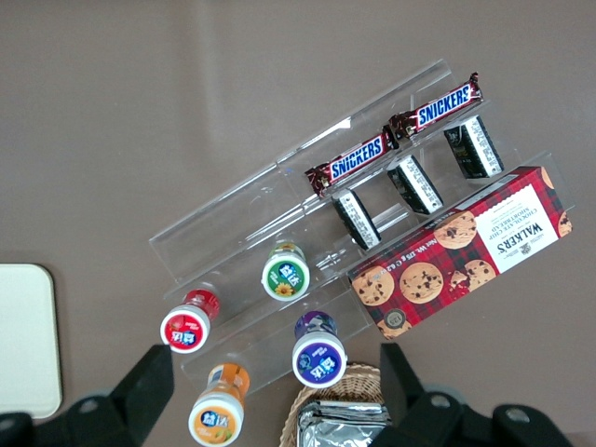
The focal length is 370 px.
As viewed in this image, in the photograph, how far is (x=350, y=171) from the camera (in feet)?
1.488

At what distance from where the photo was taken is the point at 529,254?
0.425 m

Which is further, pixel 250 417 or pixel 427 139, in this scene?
pixel 250 417

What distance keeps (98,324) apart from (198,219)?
24.3cm

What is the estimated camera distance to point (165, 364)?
0.441 ft

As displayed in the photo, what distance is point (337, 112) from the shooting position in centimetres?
56.8

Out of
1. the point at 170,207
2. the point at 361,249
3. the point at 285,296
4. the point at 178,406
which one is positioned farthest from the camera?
the point at 178,406

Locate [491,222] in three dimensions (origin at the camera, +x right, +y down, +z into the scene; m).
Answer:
(0.209, 0.002, 0.414)

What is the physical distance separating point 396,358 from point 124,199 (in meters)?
0.555

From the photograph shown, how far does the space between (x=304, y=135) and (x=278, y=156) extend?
0.168ft

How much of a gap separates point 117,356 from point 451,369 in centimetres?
55.7

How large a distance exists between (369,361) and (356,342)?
4.2 centimetres

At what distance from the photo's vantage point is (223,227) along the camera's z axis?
58.4cm

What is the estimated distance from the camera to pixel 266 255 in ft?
1.918

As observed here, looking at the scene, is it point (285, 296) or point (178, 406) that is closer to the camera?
point (285, 296)

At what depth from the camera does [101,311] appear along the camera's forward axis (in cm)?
60.3

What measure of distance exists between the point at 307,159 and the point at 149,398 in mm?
478

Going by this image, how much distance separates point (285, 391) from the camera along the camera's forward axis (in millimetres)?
621

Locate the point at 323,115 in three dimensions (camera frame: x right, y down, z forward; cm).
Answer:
(3.1, -16.3, 56.9)

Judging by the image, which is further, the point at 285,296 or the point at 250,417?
the point at 250,417

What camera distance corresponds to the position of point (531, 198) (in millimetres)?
412

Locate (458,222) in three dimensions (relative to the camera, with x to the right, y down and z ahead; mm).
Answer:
(174, 2, 417)

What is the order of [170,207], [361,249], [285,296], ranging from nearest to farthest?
[285,296] < [361,249] < [170,207]
